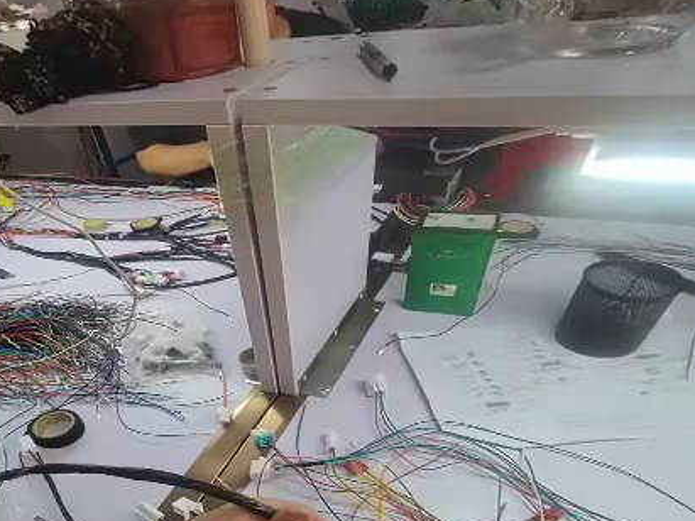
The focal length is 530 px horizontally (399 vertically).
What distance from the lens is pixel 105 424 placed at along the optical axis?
0.48 m

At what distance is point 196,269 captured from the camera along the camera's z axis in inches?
31.01

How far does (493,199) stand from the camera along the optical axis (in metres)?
0.96

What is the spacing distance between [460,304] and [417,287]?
56mm

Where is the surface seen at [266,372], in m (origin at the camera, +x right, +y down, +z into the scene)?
(-0.079, 0.146, 0.514)

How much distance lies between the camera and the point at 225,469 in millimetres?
435

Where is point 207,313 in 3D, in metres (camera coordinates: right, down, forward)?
(-0.177, 0.086, 0.667)

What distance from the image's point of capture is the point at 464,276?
0.65 metres

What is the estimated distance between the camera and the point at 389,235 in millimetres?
907

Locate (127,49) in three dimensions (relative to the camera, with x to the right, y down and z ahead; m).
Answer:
(-0.150, -0.184, 0.393)

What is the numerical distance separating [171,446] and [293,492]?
13.4 centimetres

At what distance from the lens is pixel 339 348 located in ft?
2.09

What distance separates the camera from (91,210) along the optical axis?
1.01 metres

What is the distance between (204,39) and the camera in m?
0.41
